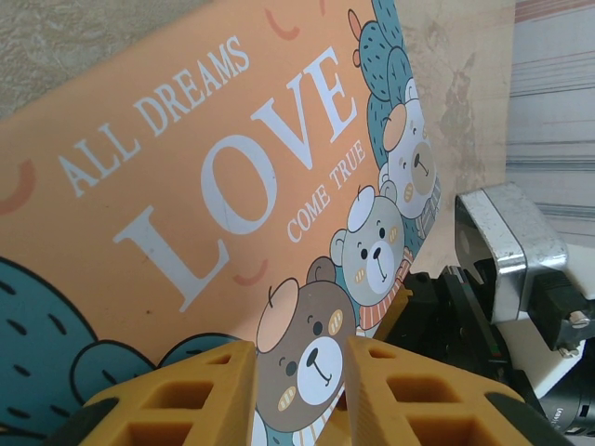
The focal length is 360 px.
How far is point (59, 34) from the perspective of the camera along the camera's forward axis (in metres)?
0.120

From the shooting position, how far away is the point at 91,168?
6.7 centimetres

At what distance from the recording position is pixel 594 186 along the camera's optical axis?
0.521m

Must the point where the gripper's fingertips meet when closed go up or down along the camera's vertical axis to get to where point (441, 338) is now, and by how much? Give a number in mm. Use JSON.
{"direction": "down", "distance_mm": 25}

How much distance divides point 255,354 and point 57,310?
4.6cm

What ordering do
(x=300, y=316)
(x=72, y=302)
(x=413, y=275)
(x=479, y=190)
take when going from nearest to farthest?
(x=72, y=302) < (x=300, y=316) < (x=479, y=190) < (x=413, y=275)

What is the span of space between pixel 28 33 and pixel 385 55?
0.119 meters

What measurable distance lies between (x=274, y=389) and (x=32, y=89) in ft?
0.401

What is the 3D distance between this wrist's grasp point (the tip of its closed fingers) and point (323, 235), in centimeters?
3.9

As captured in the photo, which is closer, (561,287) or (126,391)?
(126,391)

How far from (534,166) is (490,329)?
20.05 inches

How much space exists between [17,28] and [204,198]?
3.50 inches

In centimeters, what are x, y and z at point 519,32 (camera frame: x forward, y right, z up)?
(54.0, 34.0, 28.4)

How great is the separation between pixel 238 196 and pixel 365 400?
0.179 ft

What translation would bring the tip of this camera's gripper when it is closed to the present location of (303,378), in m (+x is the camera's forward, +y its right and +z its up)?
(0.023, 0.002, -0.017)

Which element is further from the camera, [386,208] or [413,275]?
[413,275]

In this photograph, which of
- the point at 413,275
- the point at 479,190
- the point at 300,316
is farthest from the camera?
the point at 413,275

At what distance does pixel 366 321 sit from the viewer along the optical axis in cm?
14.2

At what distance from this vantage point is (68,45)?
12.2 centimetres

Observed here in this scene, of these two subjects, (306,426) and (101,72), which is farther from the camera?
(306,426)

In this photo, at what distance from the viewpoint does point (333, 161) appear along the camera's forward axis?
0.385ft

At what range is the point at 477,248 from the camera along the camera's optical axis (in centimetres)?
14.2

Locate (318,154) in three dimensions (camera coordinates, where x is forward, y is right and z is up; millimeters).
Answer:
(112, 8, 20)

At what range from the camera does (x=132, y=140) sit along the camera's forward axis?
7.2 cm

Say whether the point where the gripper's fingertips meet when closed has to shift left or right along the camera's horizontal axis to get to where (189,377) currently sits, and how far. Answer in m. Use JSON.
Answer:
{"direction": "left", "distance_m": 0.022}

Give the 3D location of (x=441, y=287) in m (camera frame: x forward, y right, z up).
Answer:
(0.189, 0.077, -0.035)

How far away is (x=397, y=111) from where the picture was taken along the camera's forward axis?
14.2cm
